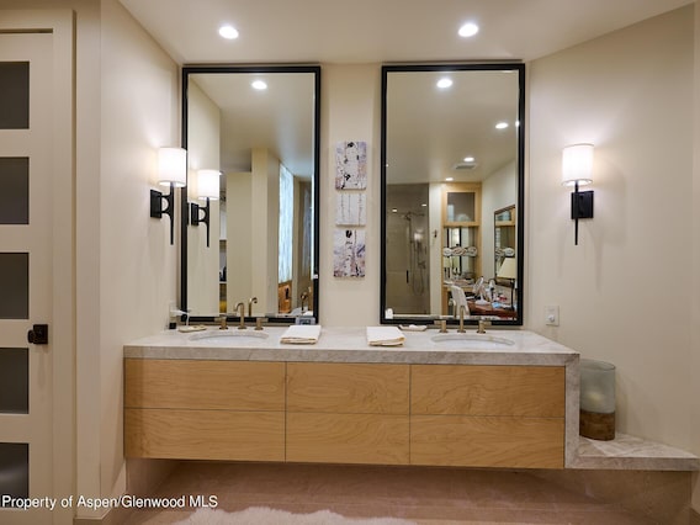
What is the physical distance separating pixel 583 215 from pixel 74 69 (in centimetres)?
281

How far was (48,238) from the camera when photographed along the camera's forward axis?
1.77 meters

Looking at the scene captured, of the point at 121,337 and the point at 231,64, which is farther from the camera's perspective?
the point at 231,64

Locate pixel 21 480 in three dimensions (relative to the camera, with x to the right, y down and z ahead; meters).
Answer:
(-1.59, 1.05, 1.80)

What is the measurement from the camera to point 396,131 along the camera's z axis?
8.08 ft

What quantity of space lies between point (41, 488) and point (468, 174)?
288cm

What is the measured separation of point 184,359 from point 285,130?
5.13 feet

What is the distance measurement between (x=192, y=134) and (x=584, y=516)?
323cm

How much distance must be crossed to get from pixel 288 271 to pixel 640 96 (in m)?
2.28

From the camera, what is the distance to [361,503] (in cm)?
208

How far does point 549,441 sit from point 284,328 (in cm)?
162

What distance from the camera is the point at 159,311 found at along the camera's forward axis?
89.2 inches

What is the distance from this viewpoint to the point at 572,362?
1848 mm

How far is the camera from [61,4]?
5.77 feet

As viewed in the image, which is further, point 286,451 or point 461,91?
point 461,91

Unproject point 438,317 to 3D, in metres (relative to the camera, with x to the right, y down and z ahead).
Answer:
(0.58, 0.36, 2.45)

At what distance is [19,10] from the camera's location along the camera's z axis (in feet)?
5.80

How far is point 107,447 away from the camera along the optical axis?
71.0 inches

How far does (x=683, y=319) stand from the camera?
6.43ft

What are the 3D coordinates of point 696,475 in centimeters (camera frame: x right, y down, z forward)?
(173, 106, 187)

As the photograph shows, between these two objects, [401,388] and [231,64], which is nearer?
[401,388]
